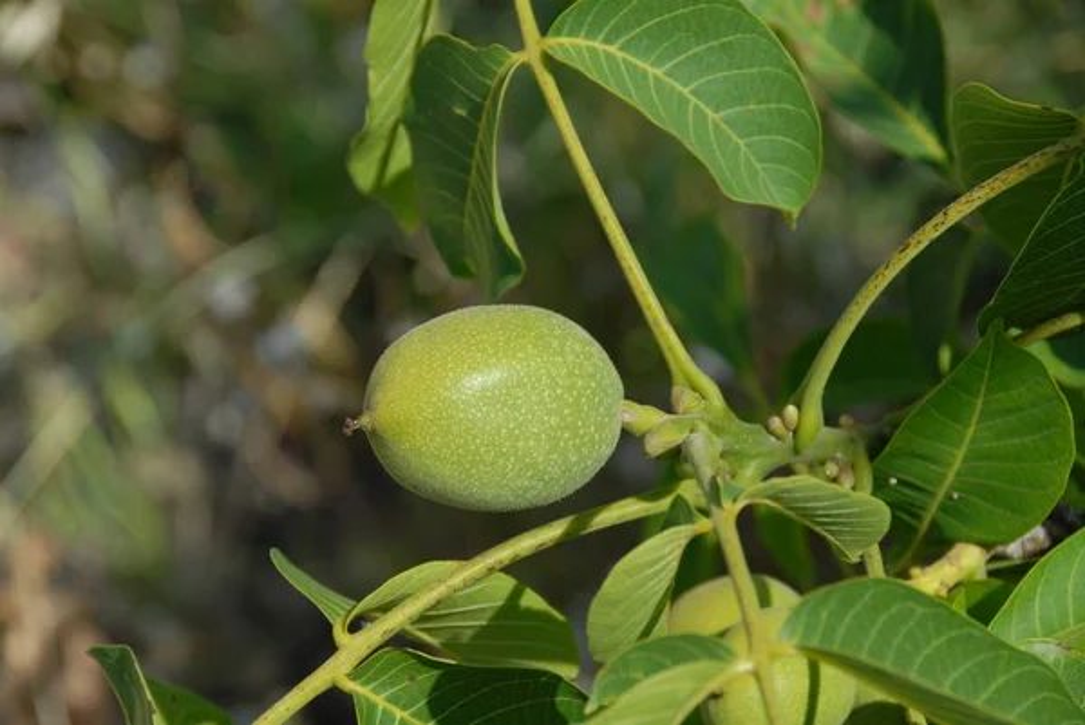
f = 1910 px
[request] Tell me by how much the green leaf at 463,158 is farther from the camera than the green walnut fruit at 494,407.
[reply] It's 2.0in deeper.
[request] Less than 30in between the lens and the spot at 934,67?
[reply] yes
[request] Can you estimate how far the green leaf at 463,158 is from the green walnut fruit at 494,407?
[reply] Around 2.8in.
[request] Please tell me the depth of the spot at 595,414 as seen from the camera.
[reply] Roughly 13.3in from the viewpoint.
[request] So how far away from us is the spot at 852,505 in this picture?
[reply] 12.3in from the camera.
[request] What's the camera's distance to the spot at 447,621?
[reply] Around 13.8in.
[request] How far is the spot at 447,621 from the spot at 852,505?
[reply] I get 3.2in.
